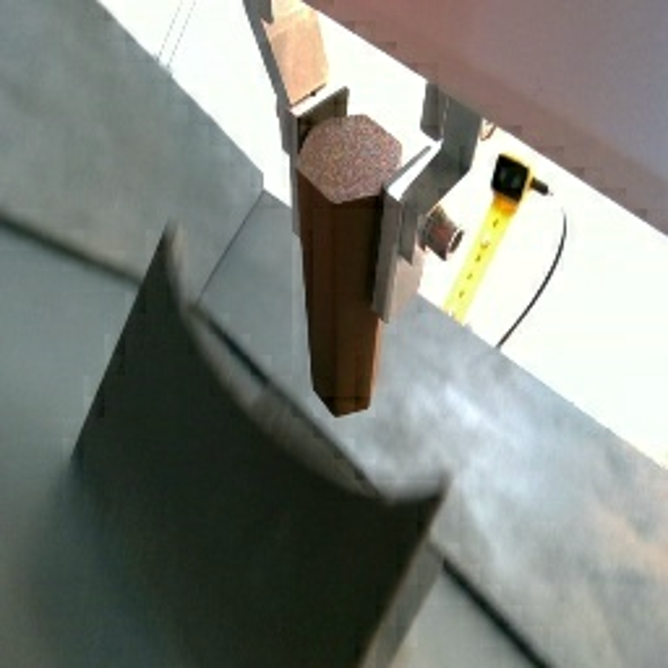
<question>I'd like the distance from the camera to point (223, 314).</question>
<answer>Approx. 0.440 meters.</answer>
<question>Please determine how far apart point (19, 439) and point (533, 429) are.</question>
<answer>Approx. 0.377 meters.</answer>
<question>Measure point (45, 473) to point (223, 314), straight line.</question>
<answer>Approx. 0.306 meters.</answer>
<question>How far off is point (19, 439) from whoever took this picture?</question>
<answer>Approx. 0.143 meters.</answer>
